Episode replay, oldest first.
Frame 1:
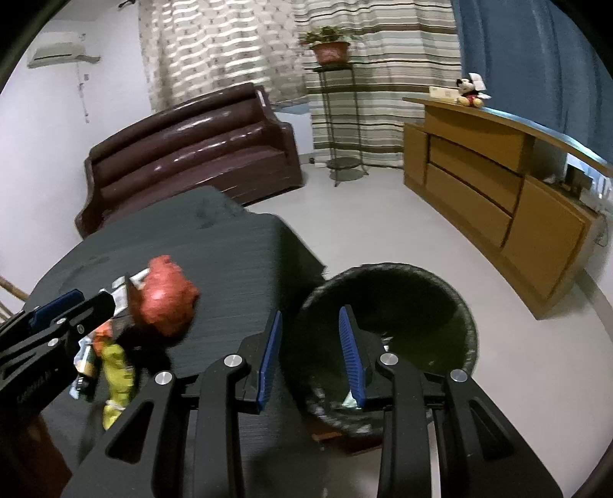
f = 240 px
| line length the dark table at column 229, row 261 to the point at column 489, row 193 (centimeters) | 103.3 |
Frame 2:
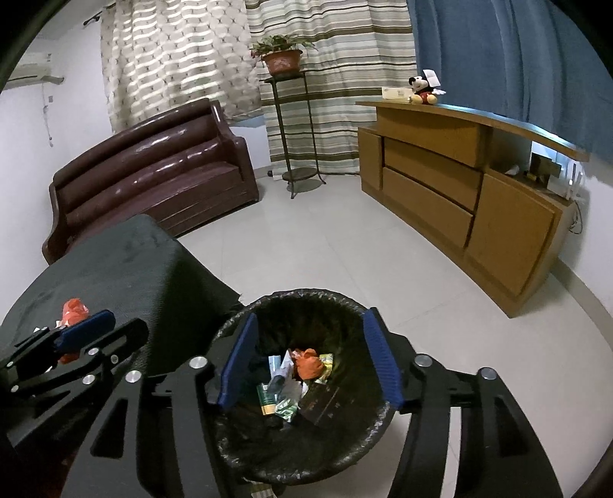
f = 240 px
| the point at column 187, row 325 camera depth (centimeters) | 22.3 |
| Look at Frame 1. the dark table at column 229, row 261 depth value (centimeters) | 24.2 |
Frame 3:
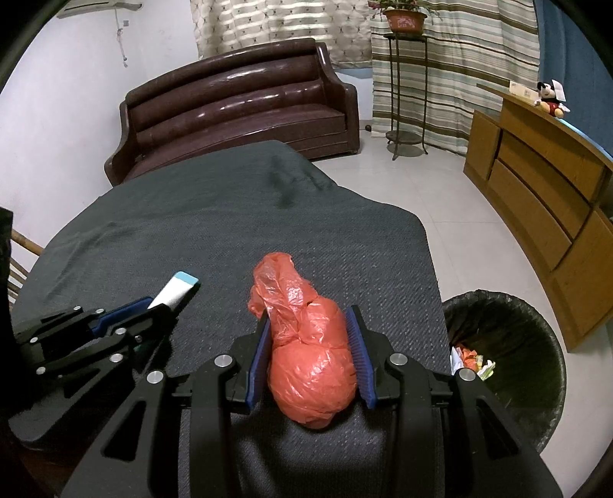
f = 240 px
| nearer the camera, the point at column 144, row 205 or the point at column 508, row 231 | point at column 144, row 205 |
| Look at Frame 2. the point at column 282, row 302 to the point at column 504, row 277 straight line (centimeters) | 81.8 |
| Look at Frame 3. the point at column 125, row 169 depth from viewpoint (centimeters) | 121.5 |
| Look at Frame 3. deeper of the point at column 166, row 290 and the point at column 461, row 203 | point at column 461, row 203 |
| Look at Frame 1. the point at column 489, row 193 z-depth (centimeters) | 75.7 |
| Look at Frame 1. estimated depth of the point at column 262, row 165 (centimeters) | 154.3 |
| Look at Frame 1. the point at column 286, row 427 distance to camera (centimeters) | 12.3 |
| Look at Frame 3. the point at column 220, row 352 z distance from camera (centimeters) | 13.0 |
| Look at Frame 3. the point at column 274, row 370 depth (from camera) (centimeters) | 9.2 |
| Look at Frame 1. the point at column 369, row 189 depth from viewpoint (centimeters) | 158.0 |
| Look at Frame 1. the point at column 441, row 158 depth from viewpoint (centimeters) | 102.0 |
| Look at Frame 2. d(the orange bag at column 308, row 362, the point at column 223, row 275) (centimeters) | 92.1 |
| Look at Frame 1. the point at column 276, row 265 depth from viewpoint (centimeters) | 23.3 |
